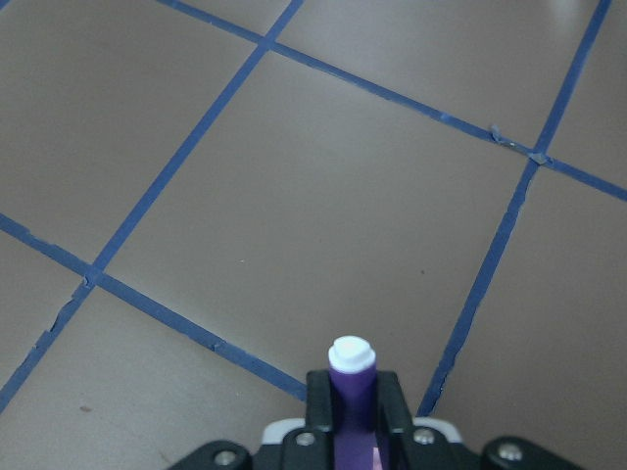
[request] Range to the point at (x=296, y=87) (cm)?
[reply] Approximately 38 cm
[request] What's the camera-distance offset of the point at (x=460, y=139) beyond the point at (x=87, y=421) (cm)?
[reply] Approximately 8 cm
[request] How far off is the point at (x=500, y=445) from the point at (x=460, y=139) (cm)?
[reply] Approximately 29 cm
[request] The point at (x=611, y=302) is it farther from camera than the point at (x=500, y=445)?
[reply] Yes
